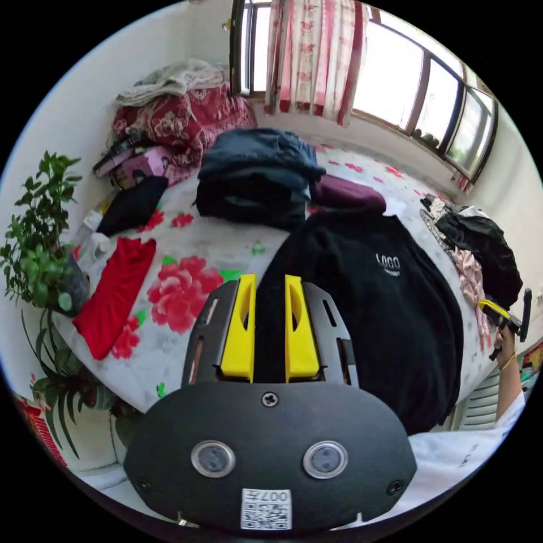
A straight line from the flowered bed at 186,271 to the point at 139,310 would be 18.1 centimeters long.
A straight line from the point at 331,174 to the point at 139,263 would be 105.2 centimeters long.
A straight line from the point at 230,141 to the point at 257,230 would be 34.5 centimeters long.
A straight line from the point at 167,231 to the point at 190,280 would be 26.1 centimeters long.
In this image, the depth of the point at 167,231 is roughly 49.9 centimeters.
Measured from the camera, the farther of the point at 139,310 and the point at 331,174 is the point at 331,174.
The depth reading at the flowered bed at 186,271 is 41.4 centimeters.
